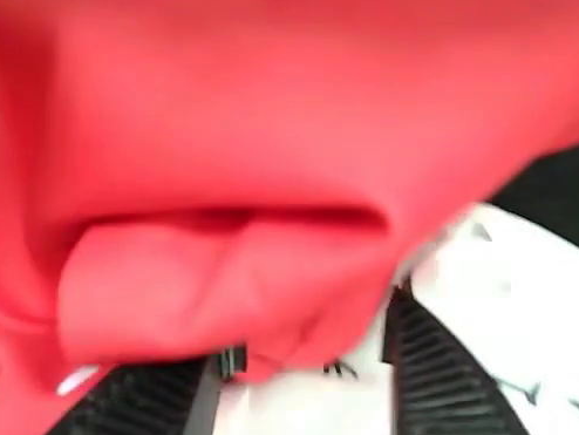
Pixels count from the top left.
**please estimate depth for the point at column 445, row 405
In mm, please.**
~89 millimetres

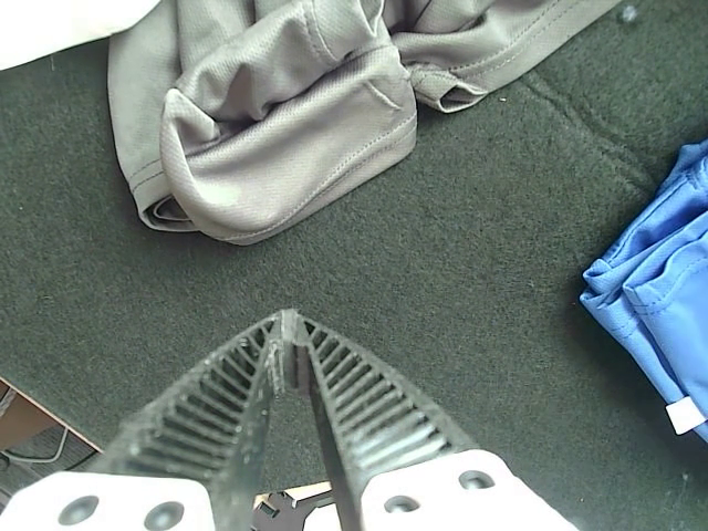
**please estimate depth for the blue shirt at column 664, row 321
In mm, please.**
~230 millimetres

